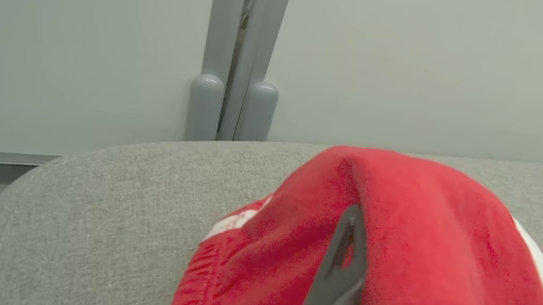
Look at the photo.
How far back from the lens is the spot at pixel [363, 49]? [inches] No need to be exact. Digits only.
21
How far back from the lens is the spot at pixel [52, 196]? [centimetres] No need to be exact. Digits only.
24
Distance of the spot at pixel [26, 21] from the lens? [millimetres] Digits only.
469
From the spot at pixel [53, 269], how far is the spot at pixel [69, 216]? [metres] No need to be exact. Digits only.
0.03
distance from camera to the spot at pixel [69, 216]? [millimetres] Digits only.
229
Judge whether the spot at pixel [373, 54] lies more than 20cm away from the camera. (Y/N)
Y.
